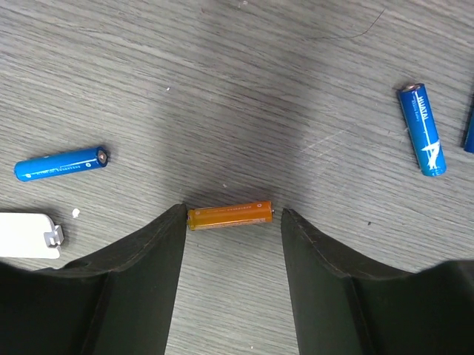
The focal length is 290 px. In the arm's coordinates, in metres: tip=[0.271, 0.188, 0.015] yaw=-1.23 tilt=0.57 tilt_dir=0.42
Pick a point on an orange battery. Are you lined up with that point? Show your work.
Orange battery: at (229, 214)
Where the gripper would land: (232, 212)
Error right in the picture: about -0.001 m
Error up in the picture: about 0.000 m
Picture right, in the arm's axes = (cos(yaw), sin(yaw)) = (cos(-1.23), sin(-1.23)) = (0.334, -0.942)
Picture up, in the arm's axes = (-sin(yaw), cos(yaw)) = (0.942, 0.334)
Move = error right * picture right + error up * picture up = -0.001 * (0.334, -0.942) + 0.000 * (0.942, 0.334) = (0.000, 0.001) m
Target = tip + move = (0.271, 0.188) + (0.000, 0.001) = (0.271, 0.189) m
Length of the move = sqrt(0.000^2 + 0.001^2) = 0.001 m
Lined up (within 0.02 m)? 0.001 < 0.02, so yes
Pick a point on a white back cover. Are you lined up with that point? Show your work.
White back cover: at (26, 235)
Where the gripper would land: (232, 212)
Error right in the picture: about -0.109 m
Error up in the picture: about -0.013 m
Picture right, in the arm's axes = (cos(yaw), sin(yaw)) = (cos(-1.23), sin(-1.23)) = (0.334, -0.942)
Picture up, in the arm's axes = (-sin(yaw), cos(yaw)) = (0.942, 0.334)
Move = error right * picture right + error up * picture up = -0.109 * (0.334, -0.942) + (-0.013) * (0.942, 0.334) = (-0.049, 0.098) m
Target = tip + move = (0.271, 0.188) + (-0.049, 0.098) = (0.222, 0.286) m
Length of the move = sqrt((-0.049)^2 + 0.098^2) = 0.110 m
Lined up (within 0.02 m)? 0.110 >= 0.02, so no
